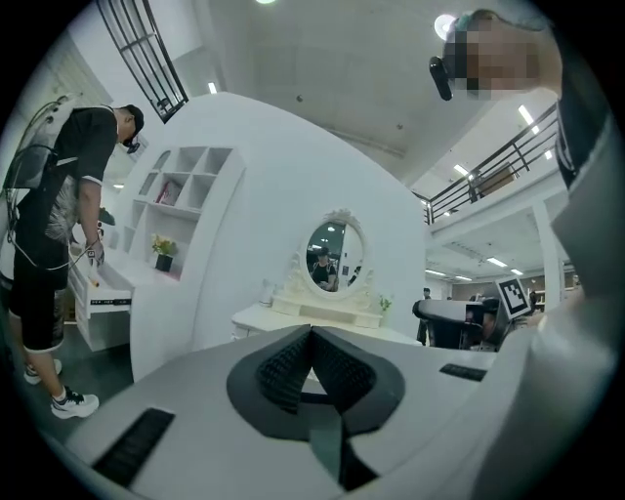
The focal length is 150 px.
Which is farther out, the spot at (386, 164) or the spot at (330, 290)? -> spot at (386, 164)
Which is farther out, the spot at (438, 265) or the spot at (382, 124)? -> spot at (438, 265)
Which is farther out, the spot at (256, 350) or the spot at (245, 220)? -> spot at (245, 220)
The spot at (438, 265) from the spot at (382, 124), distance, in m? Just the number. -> 5.38
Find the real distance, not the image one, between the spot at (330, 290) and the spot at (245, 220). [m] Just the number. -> 0.89
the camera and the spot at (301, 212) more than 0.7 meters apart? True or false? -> True
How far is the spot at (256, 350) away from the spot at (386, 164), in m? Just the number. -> 6.36
